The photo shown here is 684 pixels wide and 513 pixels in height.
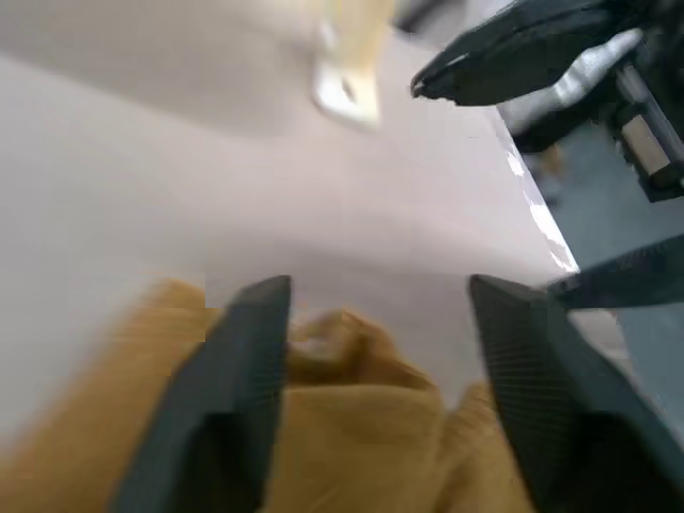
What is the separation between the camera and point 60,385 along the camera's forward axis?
0.11 meters

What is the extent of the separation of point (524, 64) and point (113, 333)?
0.470ft

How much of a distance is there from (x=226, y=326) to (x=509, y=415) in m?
0.06

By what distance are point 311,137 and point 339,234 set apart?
0.08 m

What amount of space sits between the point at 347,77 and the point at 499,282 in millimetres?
237

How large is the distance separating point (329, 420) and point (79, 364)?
6.8 cm

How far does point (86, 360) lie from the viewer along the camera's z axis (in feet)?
0.37

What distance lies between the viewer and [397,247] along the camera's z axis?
20.0cm

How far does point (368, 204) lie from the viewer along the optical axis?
0.22 meters

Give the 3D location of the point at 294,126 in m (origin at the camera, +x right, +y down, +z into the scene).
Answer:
(-0.027, -0.076, 0.239)

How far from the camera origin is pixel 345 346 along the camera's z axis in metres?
0.14

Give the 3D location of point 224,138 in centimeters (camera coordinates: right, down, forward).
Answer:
(-5.7, -6.0, 20.7)

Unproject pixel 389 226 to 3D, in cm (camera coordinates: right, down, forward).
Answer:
(2.4, -1.7, 21.0)

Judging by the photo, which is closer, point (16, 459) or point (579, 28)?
point (16, 459)

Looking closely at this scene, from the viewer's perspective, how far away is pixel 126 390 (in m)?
0.11

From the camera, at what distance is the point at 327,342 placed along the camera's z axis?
0.456 ft

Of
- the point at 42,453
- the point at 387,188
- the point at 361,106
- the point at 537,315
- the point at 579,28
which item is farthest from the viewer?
the point at 361,106

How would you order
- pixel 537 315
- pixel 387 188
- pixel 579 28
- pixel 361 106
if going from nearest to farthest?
pixel 537 315 < pixel 579 28 < pixel 387 188 < pixel 361 106

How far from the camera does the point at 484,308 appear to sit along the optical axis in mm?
97

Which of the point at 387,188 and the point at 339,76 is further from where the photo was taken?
the point at 339,76

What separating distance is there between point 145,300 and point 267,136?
0.12m

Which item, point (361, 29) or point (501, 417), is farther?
point (361, 29)

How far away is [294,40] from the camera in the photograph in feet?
1.04
